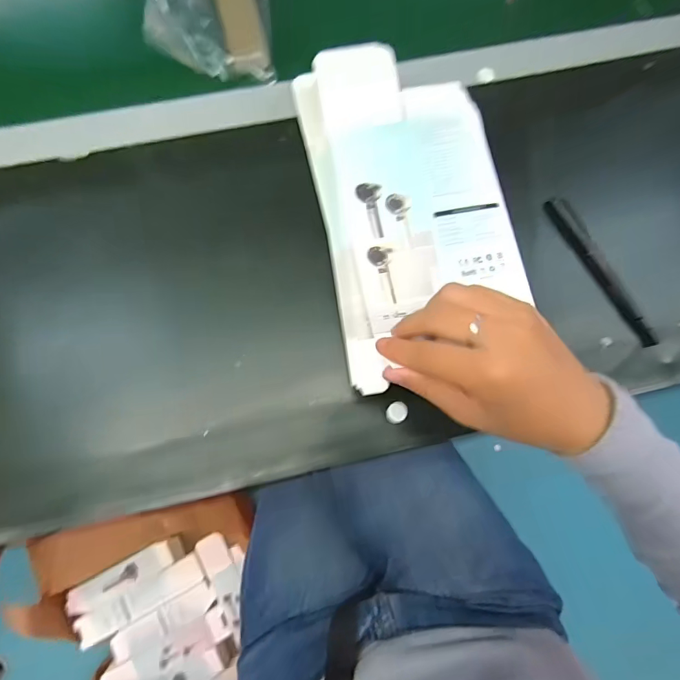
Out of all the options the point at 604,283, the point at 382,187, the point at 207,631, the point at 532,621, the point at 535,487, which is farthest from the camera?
the point at 207,631

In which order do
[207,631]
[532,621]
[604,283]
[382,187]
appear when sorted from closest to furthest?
[382,187]
[604,283]
[532,621]
[207,631]

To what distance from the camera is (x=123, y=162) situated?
0.38 metres

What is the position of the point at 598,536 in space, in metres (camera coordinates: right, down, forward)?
(0.260, 0.197, 0.441)

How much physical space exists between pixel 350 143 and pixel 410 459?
0.941 feet

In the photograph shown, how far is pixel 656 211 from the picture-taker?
0.46 metres

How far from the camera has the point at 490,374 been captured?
0.22 meters

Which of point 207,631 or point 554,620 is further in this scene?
point 207,631

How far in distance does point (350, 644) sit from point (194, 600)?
68.5 centimetres

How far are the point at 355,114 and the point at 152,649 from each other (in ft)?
3.45

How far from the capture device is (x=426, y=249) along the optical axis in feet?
1.01

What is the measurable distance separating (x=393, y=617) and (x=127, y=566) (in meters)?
0.75

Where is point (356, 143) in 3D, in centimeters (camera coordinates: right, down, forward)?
(1.2, -14.6, 32.7)

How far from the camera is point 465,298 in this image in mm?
246

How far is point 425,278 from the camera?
0.995ft

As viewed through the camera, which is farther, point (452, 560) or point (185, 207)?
point (452, 560)

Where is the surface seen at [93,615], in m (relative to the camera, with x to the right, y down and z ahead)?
(-0.504, 0.564, 0.898)

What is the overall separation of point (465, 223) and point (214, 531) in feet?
2.86

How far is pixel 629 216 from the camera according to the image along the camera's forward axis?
1.566 ft

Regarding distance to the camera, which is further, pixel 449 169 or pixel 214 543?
pixel 214 543

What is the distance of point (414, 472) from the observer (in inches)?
16.82

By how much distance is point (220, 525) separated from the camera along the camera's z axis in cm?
94.0

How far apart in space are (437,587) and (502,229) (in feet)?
1.10
